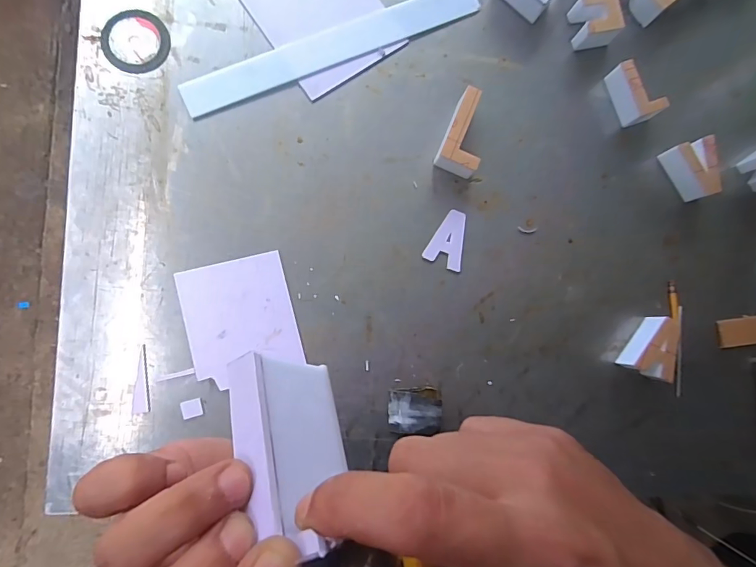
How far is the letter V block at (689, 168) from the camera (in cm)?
65.4
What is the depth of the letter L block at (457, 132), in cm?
62.2
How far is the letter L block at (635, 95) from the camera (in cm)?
65.8
